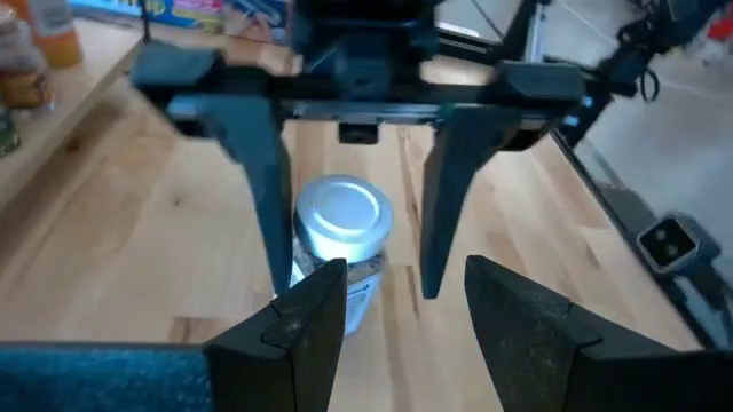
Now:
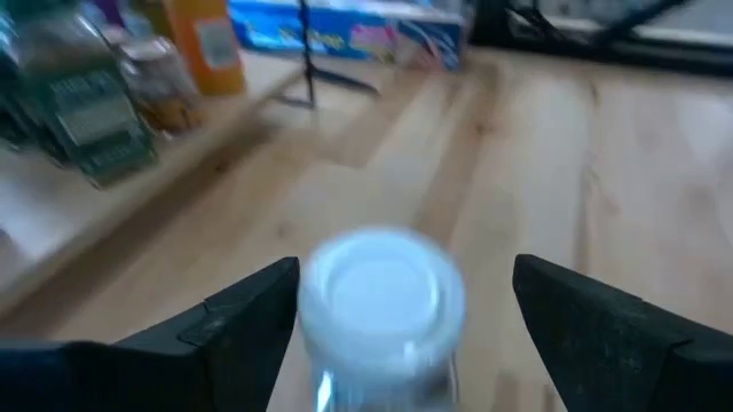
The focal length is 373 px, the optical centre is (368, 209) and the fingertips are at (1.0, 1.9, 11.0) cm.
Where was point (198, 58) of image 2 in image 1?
[32, 25]
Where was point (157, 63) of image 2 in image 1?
[5, 34]
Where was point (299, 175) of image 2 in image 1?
[169, 148]
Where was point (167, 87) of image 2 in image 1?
[19, 61]
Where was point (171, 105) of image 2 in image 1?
[23, 81]
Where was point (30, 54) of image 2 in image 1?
out of view
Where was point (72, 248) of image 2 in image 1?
out of view
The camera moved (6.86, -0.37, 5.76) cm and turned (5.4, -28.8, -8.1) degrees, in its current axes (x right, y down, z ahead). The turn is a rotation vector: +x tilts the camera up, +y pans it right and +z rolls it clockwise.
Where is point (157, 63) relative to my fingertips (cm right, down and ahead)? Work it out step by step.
In image 1: (5, 34)
Lens distortion: small
Corrected for the turn = (5, 34) rotated by (-5.4, 28.8, 8.1) degrees = (287, 87)
Parallax in x = 287 - 157 = 130 px
Pixels from centre = 287 - 368 = -81 px
Depth = (focal length * move right - pixels from centre * move ahead) / parallax = (373 * 6.86 - (-81) * 5.76) / 130 = (2558.78 - (-466.56)) / 130 = 3025.34 / 130 = 23.3 cm
Right of the camera ~ -13.4 cm
Down from the camera ~ -9.3 cm
Offset = (right, down, depth) - fingertips = (-13.4, -9.3, 23.3) - (1.0, 1.9, 11.0) = (-14.4, -11.2, 12.3) cm
Between the fingers? no
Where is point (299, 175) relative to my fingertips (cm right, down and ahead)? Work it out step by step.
In image 1: (169, 148)
Lens distortion: small
Corrected for the turn = (169, 148) rotated by (-5.4, 28.8, 8.1) degrees = (380, 178)
Parallax in x = 380 - 299 = 81 px
Pixels from centre = 380 - 368 = 12 px
Depth = (focal length * move right - pixels from centre * move ahead) / parallax = (373 * 6.86 - 12 * 5.76) / 81 = (2558.78 - 69.12) / 81 = 2489.66 / 81 = 30.7 cm
Right of the camera = (x - centre x) * depth / focal length = (299 - 368) * 30.7 / 373 = -5.7 cm
Down from the camera = (y - centre y) * depth / focal length = (175 - 209) * 30.7 / 373 = -2.8 cm
Offset = (right, down, depth) - fingertips = (-5.7, -2.8, 30.7) - (1.0, 1.9, 11.0) = (-6.7, -4.7, 19.7) cm
Between the fingers? no
